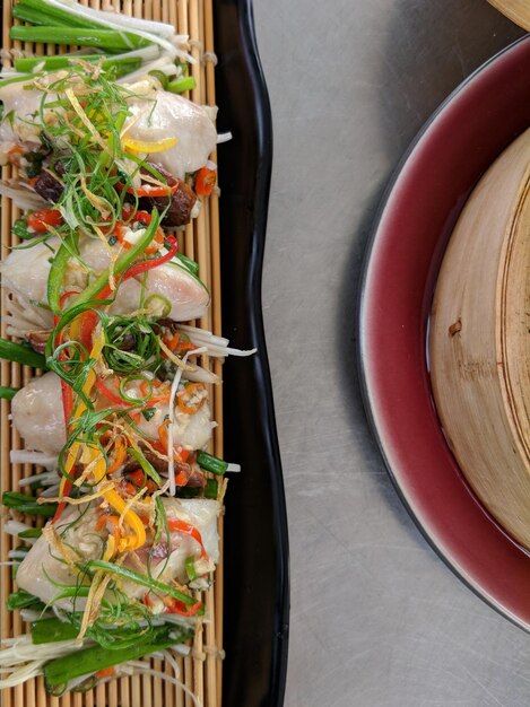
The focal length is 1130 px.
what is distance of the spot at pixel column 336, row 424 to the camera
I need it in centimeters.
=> 59.2cm
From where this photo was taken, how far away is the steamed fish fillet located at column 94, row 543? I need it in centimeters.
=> 48.8cm
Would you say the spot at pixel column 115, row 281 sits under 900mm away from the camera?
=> yes
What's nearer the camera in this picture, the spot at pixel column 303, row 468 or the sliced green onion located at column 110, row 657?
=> the sliced green onion located at column 110, row 657
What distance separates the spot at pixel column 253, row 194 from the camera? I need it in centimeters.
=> 52.9cm
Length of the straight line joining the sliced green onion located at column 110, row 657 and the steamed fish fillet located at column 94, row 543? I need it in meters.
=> 0.058m
